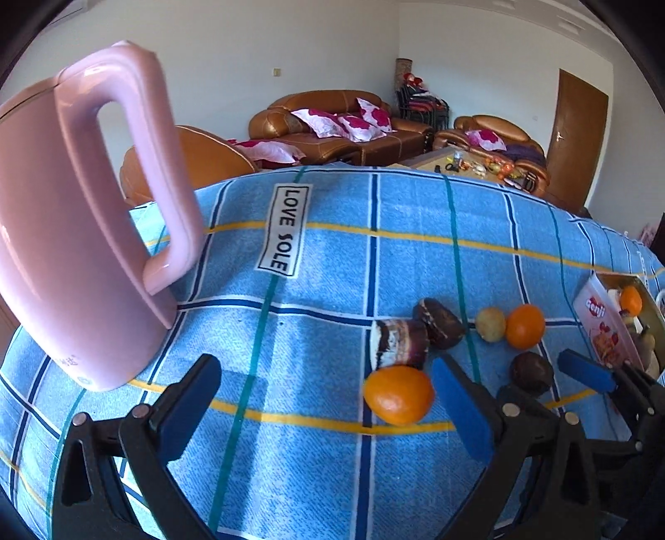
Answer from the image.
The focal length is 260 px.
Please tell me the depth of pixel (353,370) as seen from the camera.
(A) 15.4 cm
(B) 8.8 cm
A
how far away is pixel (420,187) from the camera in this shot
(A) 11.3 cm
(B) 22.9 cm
B
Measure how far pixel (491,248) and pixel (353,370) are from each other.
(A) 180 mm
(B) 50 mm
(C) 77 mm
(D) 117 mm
A
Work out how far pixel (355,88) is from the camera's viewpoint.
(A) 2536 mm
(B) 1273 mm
A
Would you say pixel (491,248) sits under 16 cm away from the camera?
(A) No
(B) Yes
A
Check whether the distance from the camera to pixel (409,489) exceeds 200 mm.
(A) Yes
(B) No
B
